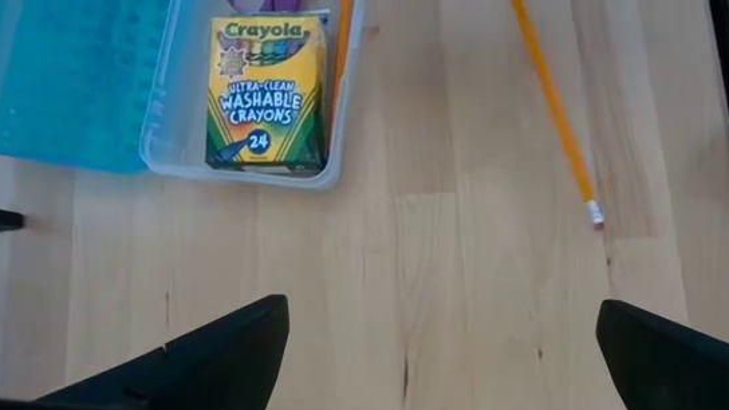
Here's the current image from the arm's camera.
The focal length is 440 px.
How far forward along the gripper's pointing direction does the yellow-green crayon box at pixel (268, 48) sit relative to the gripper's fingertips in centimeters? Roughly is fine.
around 21 centimeters

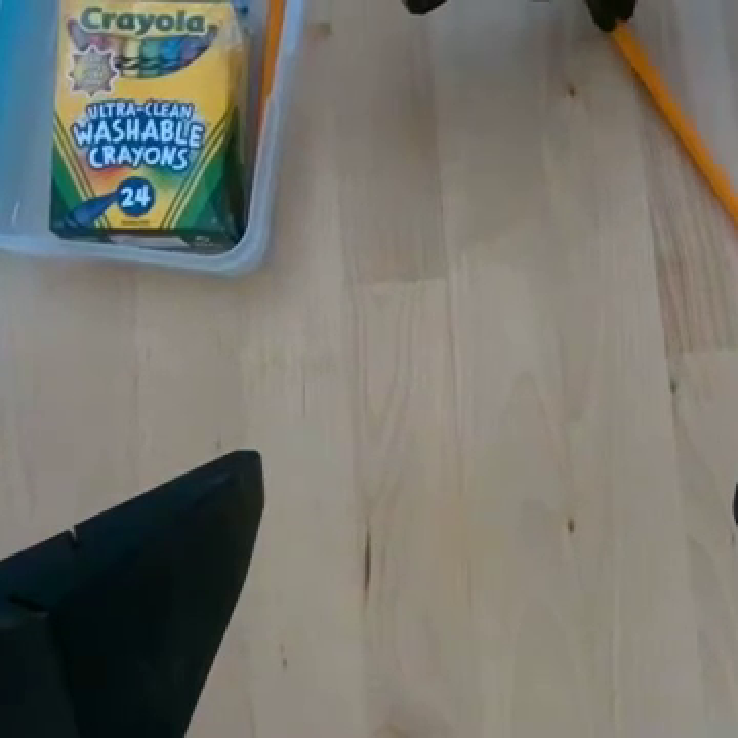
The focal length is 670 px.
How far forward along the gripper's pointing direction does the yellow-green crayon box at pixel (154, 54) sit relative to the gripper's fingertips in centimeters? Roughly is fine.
around 20 centimeters

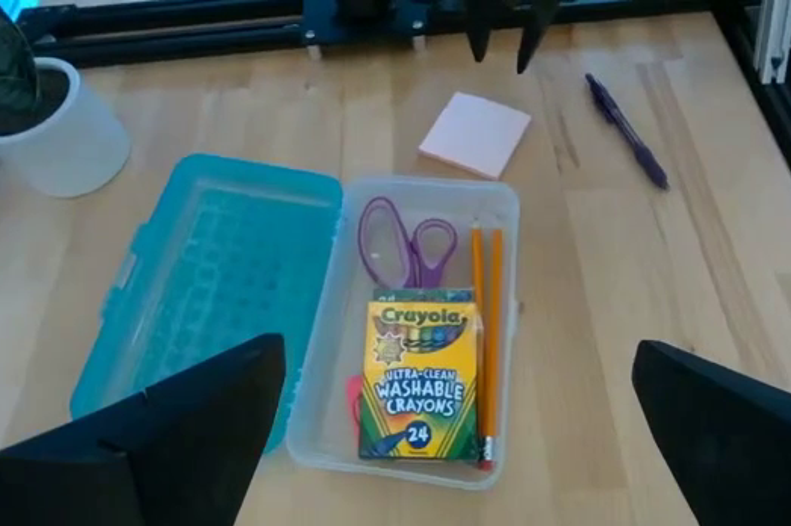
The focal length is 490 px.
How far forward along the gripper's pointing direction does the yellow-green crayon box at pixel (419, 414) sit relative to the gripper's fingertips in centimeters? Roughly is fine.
around 15 centimeters

